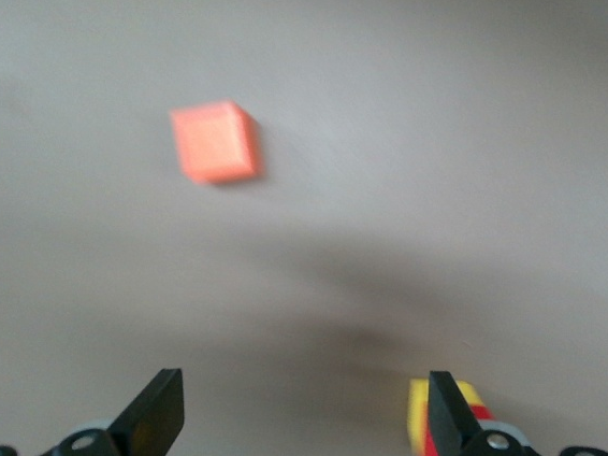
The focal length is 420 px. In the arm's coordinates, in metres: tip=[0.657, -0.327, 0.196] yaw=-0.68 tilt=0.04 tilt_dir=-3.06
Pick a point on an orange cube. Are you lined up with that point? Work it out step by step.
Orange cube: at (216, 131)
Where the gripper would land: (329, 264)
Gap right in the image ≈ -0.081 m
Gap up in the image ≈ 0.113 m
Image right, in the arm's axes = (cos(yaw), sin(yaw)) = (cos(-0.68), sin(-0.68)) = (0.778, -0.629)
Image up, in the arm's axes = (-sin(yaw), cos(yaw)) = (0.629, 0.778)
Move = gap right · image right + gap up · image up = -0.081 · (0.778, -0.629) + 0.113 · (0.629, 0.778) = (0.008, 0.139) m
Target = tip + move = (0.657, -0.327) + (0.008, 0.139) = (0.665, -0.188) m
Distance to move = √(0.008² + 0.139²) = 0.139 m
Lined up (within 0.02 m)? 0.139 ≥ 0.02, so no
